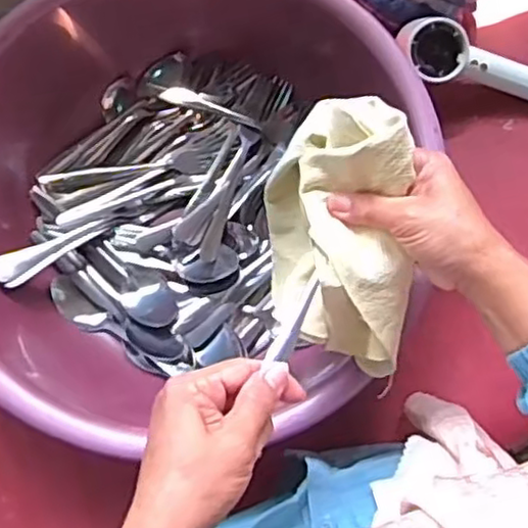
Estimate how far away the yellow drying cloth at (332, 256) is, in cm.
44.8
